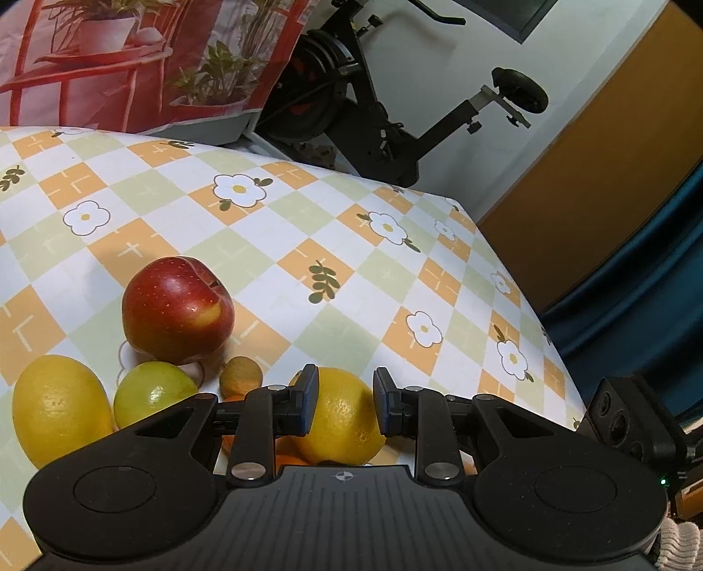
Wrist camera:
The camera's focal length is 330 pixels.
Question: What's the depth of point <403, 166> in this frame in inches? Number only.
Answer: 42.5

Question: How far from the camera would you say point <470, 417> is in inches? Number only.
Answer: 3.6

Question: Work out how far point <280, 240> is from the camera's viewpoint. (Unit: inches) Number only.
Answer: 11.4

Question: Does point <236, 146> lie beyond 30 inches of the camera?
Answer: yes

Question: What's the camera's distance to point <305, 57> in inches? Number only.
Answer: 38.4

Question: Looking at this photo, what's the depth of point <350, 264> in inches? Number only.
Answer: 12.4

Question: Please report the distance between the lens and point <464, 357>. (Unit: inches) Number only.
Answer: 12.3

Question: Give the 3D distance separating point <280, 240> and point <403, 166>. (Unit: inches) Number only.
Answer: 36.5

